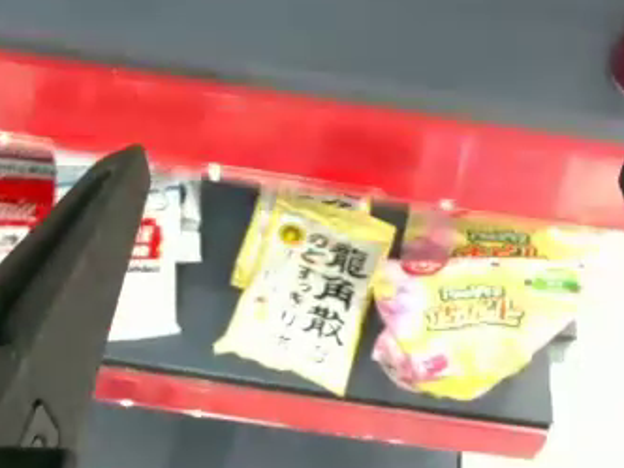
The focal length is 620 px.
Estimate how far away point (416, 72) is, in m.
0.243
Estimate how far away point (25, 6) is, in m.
0.248
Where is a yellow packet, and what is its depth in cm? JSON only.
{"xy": [292, 331], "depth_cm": 60.2}
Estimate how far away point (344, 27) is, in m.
0.257
